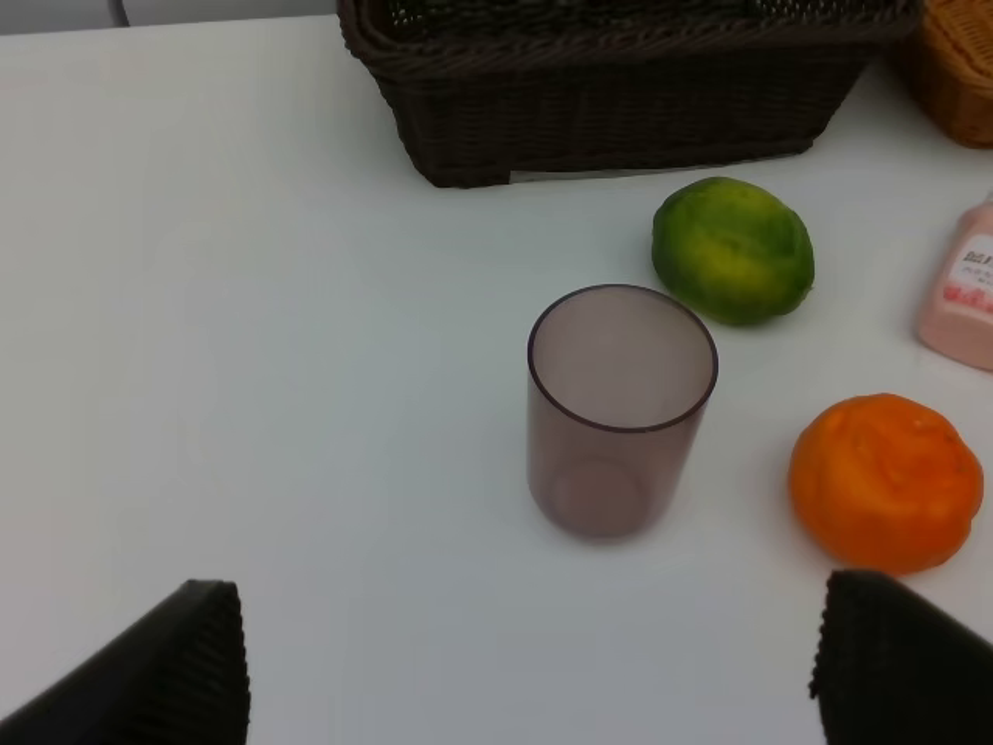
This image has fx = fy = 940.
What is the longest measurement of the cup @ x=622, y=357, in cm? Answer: My estimate is 10.1 cm.
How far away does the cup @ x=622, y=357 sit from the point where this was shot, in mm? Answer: Depth: 360 mm.
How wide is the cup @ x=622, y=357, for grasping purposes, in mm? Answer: Looks like 63 mm.
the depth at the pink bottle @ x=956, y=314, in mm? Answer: Approximately 435 mm.
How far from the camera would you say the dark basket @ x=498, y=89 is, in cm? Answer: Roughly 45.5 cm.
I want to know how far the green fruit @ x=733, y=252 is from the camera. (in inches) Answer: Its depth is about 17.1 in.
